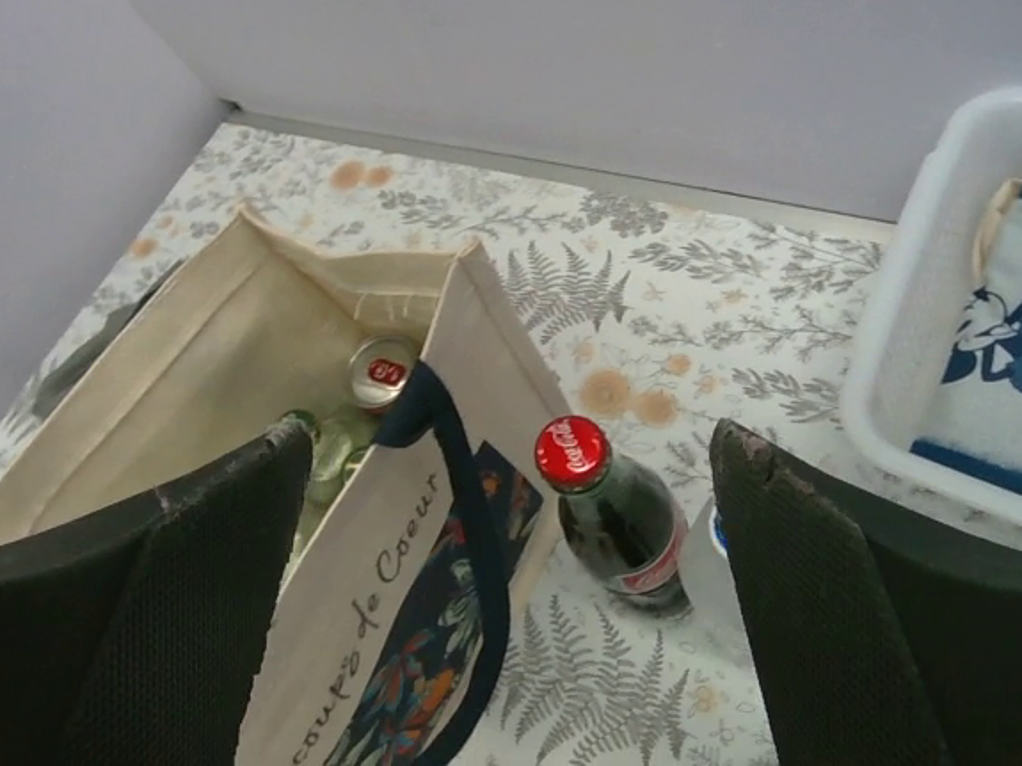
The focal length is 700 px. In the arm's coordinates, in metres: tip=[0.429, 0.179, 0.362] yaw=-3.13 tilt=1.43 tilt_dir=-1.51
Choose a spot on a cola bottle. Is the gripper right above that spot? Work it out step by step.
Cola bottle: pixel (630, 535)
Where the gripper would land: (682, 655)
Offset right in the picture ≈ -0.001 m
Offset up in the picture ≈ 0.026 m
Picture right, in the arm's axes = (cos(yaw), sin(yaw)) = (cos(-3.13), sin(-3.13)) = (-1.000, -0.012)
Picture up, in the arm's axes = (-sin(yaw), cos(yaw)) = (0.012, -1.000)
Move = offset right × picture right + offset up × picture up = -0.001 × (-1.000, -0.012) + 0.026 × (0.012, -1.000) = (0.001, -0.026) m
Target = tip + move = (0.429, 0.179) + (0.001, -0.026) = (0.430, 0.153) m
Length of the move = √(0.001² + (-0.026)²) = 0.026 m
Lined up (within 0.02 m)? 0.026 ≥ 0.02, so no
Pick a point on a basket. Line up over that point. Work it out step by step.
Basket: pixel (916, 329)
Where the gripper would land: (682, 655)
Offset right in the picture ≈ 0.163 m
Offset up in the picture ≈ 0.158 m
Picture right, in the arm's axes = (cos(yaw), sin(yaw)) = (cos(-3.13), sin(-3.13)) = (-1.000, -0.012)
Picture up, in the arm's axes = (-sin(yaw), cos(yaw)) = (0.012, -1.000)
Move = offset right × picture right + offset up × picture up = 0.163 × (-1.000, -0.012) + 0.158 × (0.012, -1.000) = (-0.161, -0.160) m
Target = tip + move = (0.429, 0.179) + (-0.161, -0.160) = (0.268, 0.019) m
Length of the move = √((-0.161)² + (-0.160)²) = 0.227 m
Already lined up (within 0.02 m)? 0.227 ≥ 0.02, so no
